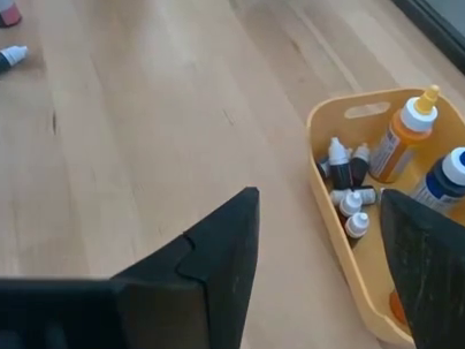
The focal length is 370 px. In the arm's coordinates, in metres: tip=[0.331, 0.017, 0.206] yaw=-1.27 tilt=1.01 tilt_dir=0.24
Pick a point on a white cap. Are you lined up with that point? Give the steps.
White cap: at (357, 224)
Spot straight below the gripper: (270, 345)
Error right in the image ≈ 0.065 m
Error up in the image ≈ 0.082 m
Image right, in the arm's axes = (cos(yaw), sin(yaw)) = (cos(-1.27), sin(-1.27)) = (0.296, -0.955)
Image up, in the arm's axes = (-sin(yaw), cos(yaw)) = (0.955, 0.296)
Move = error right × image right + error up × image up = 0.065 × (0.296, -0.955) + 0.082 × (0.955, 0.296) = (0.098, -0.038) m
New position = tip + move = (0.331, 0.017) + (0.098, -0.038) = (0.429, -0.021) m
Distance to move = √(0.098² + (-0.038)²) = 0.105 m
Lined up (within 0.02 m)? 0.105 ≥ 0.02, so no
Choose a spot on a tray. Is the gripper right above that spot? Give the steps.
Tray: at (349, 119)
Spot straight below the gripper: (270, 345)
Error right in the image ≈ 0.067 m
Error up in the image ≈ 0.182 m
Image right, in the arm's axes = (cos(yaw), sin(yaw)) = (cos(-1.27), sin(-1.27)) = (0.296, -0.955)
Image up, in the arm's axes = (-sin(yaw), cos(yaw)) = (0.955, 0.296)
Move = error right × image right + error up × image up = 0.067 × (0.296, -0.955) + 0.182 × (0.955, 0.296) = (0.194, -0.010) m
New position = tip + move = (0.331, 0.017) + (0.194, -0.010) = (0.525, 0.007) m
Distance to move = √(0.194² + (-0.010)²) = 0.194 m
Lined up (within 0.02 m)? 0.194 ≥ 0.02, so no
